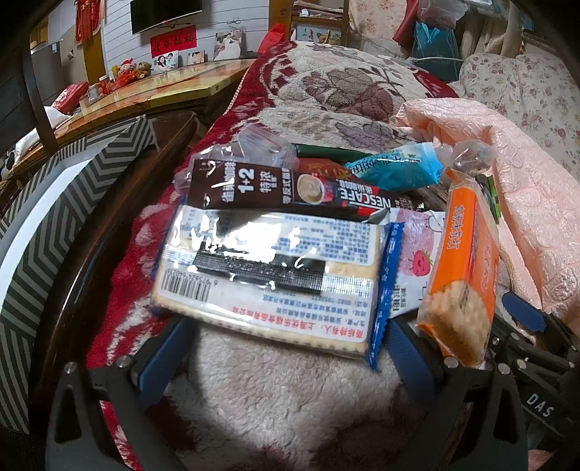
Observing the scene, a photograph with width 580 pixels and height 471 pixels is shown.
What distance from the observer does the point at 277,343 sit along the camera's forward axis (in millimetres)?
98

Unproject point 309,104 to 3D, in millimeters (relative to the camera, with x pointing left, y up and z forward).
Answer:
(-38, 251, 327)

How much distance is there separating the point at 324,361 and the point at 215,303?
5.6cm

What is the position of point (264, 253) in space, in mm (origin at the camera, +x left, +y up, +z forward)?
(10, -2, 96)

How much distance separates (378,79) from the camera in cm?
31.1

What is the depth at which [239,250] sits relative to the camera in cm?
9.8

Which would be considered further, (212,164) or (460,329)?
(212,164)

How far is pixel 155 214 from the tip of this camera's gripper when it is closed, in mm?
119

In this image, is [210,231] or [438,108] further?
[438,108]

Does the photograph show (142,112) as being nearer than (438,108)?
No

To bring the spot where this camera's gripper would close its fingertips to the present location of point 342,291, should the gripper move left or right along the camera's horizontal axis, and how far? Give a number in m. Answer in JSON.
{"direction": "right", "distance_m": 0.022}

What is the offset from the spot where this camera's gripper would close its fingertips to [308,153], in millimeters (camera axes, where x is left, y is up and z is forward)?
(-18, 115, 45)

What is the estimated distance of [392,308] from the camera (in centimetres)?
9.4

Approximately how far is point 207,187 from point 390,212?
89 millimetres

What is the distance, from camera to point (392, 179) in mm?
133

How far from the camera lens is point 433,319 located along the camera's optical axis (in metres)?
0.073

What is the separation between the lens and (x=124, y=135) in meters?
0.156

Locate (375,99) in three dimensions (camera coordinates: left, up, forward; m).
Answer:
(-0.163, 0.276, 0.320)

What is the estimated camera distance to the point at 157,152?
0.630 feet

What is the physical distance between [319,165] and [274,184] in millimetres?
50

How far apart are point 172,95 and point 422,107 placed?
1.615 ft

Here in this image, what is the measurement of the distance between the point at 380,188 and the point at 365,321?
0.085 m

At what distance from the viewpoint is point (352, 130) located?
253mm

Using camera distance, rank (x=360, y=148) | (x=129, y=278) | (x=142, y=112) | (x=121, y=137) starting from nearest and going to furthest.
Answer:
1. (x=129, y=278)
2. (x=121, y=137)
3. (x=360, y=148)
4. (x=142, y=112)

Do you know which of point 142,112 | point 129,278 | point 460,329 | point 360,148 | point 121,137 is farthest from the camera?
point 142,112

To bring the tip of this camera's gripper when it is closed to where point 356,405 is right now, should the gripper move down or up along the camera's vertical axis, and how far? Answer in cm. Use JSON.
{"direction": "down", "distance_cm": 3.6}

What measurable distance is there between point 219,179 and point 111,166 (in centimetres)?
15.0
